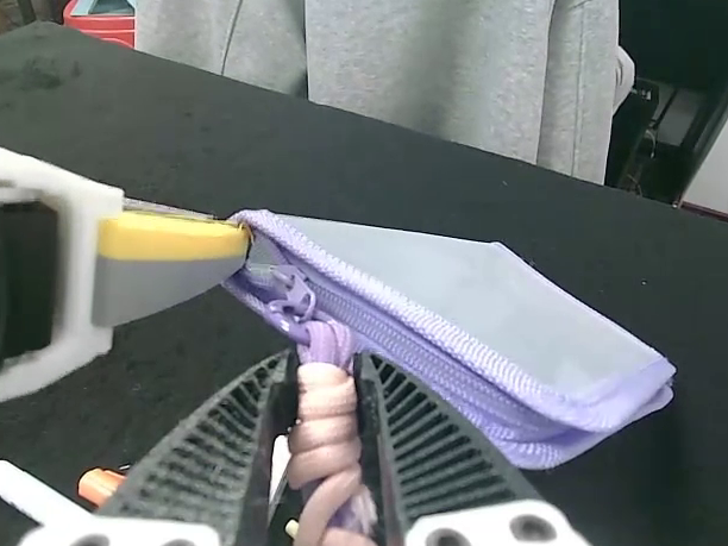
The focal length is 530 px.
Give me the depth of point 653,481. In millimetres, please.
250mm
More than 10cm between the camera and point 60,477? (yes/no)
yes
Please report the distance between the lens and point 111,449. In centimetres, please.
25.6cm
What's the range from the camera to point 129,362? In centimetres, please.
29.7cm
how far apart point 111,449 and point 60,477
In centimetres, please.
2.3cm
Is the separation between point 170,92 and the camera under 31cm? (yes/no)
no
